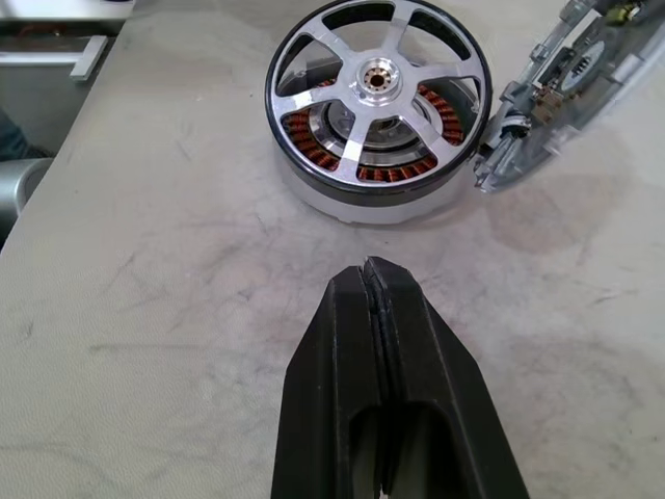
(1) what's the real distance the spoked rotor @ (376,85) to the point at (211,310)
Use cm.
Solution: 11 centimetres
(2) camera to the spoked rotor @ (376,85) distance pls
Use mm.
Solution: 163 millimetres
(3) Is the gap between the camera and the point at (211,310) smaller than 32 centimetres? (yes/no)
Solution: Yes
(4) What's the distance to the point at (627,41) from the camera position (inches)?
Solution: 5 inches
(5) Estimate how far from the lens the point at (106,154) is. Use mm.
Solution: 195 millimetres
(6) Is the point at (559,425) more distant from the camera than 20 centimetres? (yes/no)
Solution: No
